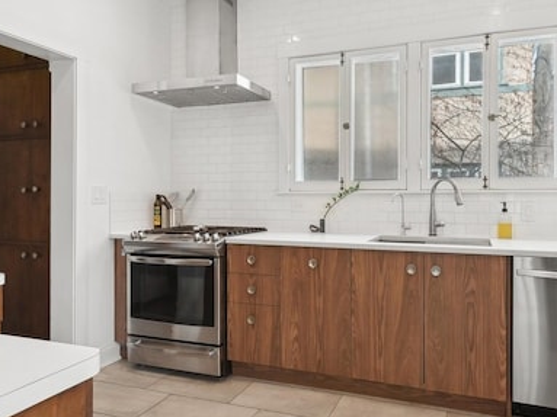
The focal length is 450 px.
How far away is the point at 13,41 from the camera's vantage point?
9.24ft

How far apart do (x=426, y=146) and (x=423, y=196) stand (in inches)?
14.5

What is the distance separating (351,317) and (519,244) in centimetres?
107

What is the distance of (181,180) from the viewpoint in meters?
4.02

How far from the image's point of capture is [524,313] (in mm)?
2268

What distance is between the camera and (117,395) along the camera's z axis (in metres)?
2.89

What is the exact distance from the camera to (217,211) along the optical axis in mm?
3850

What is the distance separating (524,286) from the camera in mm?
2263

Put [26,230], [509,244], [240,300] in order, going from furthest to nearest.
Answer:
1. [26,230]
2. [240,300]
3. [509,244]

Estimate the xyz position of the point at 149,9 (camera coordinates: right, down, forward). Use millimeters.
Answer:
(-1051, -1648, 3804)

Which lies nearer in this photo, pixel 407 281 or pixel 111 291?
pixel 407 281

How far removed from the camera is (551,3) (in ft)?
8.99

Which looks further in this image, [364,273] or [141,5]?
[141,5]

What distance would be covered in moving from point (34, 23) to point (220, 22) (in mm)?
1277

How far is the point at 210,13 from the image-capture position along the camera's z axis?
3568mm

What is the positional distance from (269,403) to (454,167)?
196 centimetres

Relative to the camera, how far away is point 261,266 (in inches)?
116

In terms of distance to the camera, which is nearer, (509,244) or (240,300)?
(509,244)

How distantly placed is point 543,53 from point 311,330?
7.84ft

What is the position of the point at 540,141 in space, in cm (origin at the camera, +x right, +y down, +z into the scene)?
(176, -45, 285)

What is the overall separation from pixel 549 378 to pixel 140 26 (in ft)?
12.2

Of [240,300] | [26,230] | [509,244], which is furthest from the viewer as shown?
[26,230]

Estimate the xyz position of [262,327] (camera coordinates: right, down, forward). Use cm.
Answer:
(-9, 76, 295)
